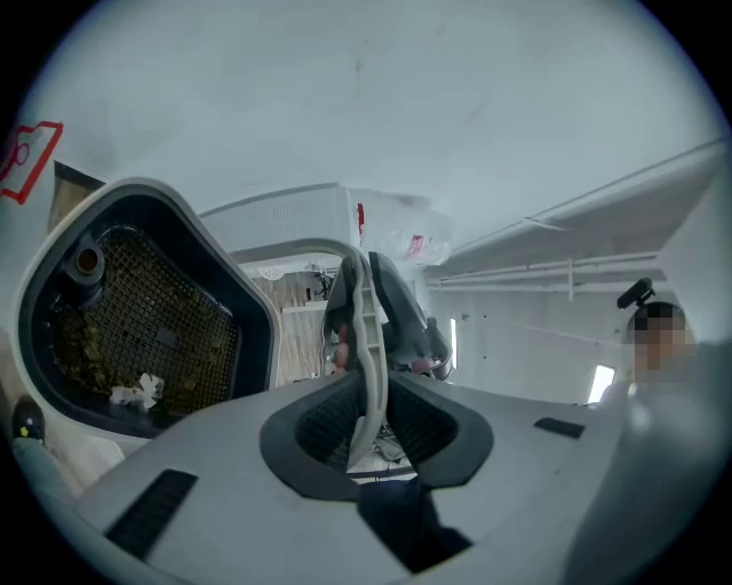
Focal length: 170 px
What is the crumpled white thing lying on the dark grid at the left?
Crumpled tissue or paper
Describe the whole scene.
A wide fisheye view shows a pale room with a light-rimmed, dark container on the left that has a grid-patterned bottom and some crumpled white material in it. In the middle are dark, textured gripper fingers and a curved pale piece, set against a large grey-white surface. A person with a pixelated face is at the right, wearing a dark device on their head.
Tell me how far it is between the spot near column 363, row 333 and point column 498, row 175.
~32.7 in.
I'm wondering how far point column 486, row 167 is from point column 510, row 207.
~20.5 in.
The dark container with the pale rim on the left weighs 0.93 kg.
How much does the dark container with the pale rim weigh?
The dark container with the pale rim weighs 0.93 kg.
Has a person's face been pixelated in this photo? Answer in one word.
Yes
Point column 511, row 363 from point column 512, row 310, distance?
~44.8 in.
